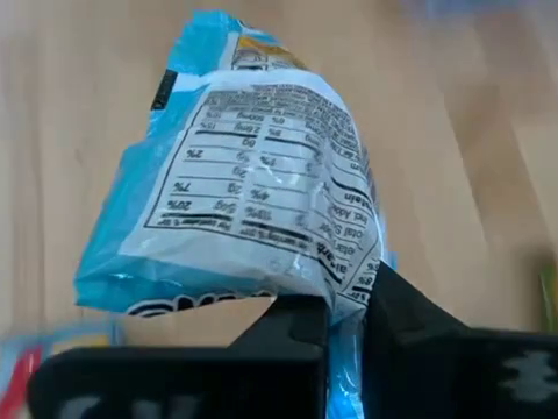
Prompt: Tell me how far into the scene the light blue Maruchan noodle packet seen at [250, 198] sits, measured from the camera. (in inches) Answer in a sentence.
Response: The estimated depth of the light blue Maruchan noodle packet seen at [250, 198] from the camera is 3.2 inches.

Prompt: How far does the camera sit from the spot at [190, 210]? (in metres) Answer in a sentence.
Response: The range from the camera to the spot at [190, 210] is 0.081 metres.

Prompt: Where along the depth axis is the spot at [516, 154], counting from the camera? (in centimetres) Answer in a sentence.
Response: In this image, the depth of the spot at [516, 154] is roughly 29.0 centimetres.

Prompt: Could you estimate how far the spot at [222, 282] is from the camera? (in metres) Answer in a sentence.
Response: The spot at [222, 282] is at a depth of 0.075 metres.

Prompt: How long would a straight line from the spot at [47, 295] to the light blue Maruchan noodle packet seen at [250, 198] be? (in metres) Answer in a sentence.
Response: Measured in 3D, the distance from the spot at [47, 295] to the light blue Maruchan noodle packet seen at [250, 198] is 0.264 metres.

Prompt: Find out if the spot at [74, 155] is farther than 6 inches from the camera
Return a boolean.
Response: true

